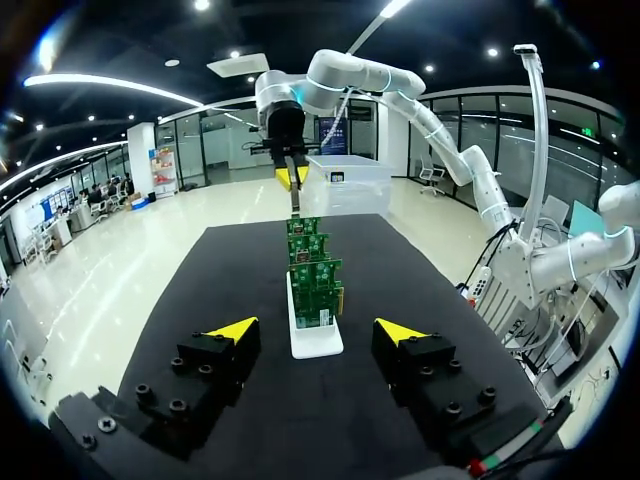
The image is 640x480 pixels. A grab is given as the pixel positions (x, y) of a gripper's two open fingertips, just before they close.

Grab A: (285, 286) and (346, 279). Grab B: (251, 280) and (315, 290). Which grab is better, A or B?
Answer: A

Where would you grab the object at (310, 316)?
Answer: [[284, 283], [346, 278]]

